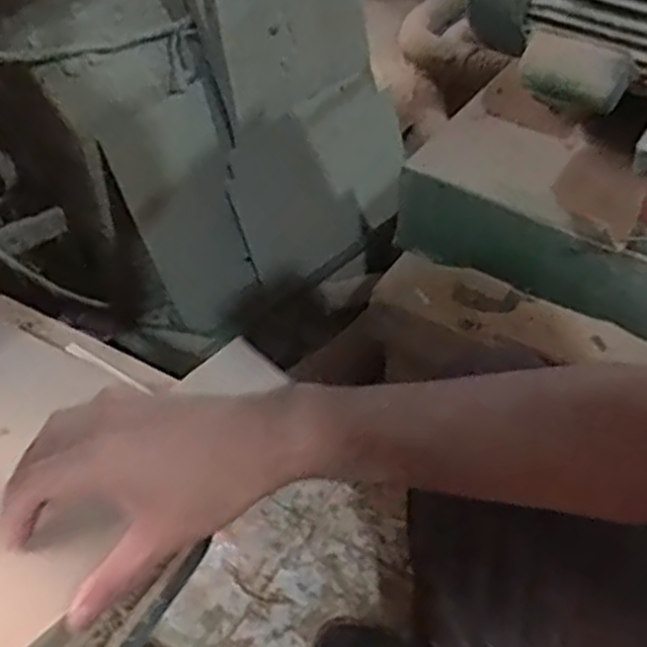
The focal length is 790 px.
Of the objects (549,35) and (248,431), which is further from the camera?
(549,35)

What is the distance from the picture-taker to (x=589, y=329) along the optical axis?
0.803 metres

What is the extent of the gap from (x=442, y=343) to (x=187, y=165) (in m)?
0.507

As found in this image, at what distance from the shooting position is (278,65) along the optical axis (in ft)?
3.827

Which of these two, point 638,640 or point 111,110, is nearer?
point 638,640

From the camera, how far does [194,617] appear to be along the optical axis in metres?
0.966

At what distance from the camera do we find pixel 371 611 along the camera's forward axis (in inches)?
38.05

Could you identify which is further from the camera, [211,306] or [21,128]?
[211,306]

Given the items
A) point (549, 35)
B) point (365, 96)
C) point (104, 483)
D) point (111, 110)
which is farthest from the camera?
point (365, 96)

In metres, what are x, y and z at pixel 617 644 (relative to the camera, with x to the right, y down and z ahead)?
(0.164, 0.179, 0.439)

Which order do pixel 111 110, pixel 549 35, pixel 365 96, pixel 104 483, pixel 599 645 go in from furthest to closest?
pixel 365 96
pixel 111 110
pixel 549 35
pixel 599 645
pixel 104 483

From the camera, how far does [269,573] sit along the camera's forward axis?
1003 mm

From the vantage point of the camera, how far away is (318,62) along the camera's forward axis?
120.6 centimetres

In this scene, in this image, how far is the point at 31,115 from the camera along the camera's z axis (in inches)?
41.29

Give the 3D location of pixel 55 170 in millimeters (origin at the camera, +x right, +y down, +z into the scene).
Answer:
(-368, -210, 1092)

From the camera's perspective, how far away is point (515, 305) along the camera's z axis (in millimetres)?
823

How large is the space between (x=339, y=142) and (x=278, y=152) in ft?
0.320

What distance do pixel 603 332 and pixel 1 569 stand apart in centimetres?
60.7

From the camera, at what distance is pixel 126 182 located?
43.18 inches

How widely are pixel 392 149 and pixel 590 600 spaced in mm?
927

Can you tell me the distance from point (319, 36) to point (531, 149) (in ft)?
1.488

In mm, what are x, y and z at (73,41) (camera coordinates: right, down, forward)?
(-317, -359, 1006)

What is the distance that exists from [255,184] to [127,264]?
8.92 inches
